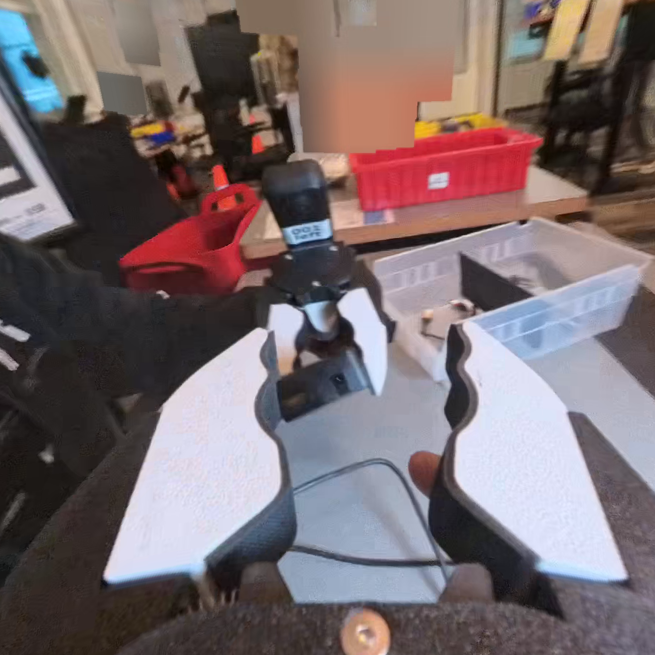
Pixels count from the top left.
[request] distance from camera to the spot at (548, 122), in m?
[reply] about 3.34 metres
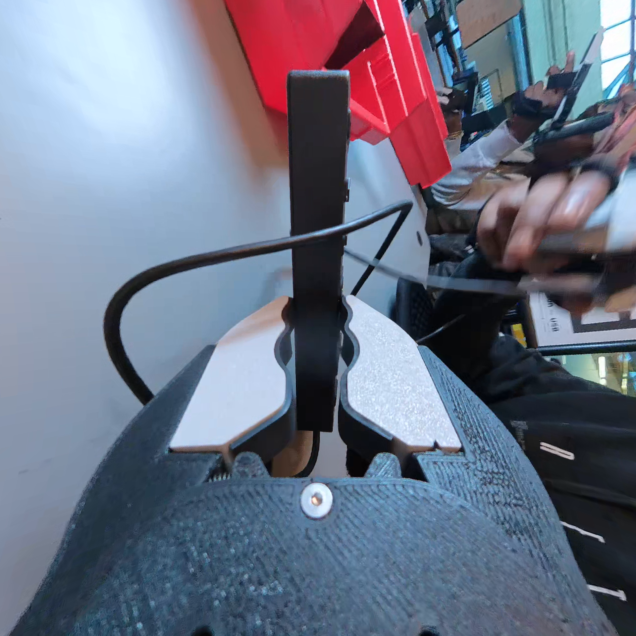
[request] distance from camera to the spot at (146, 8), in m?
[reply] about 0.16 metres
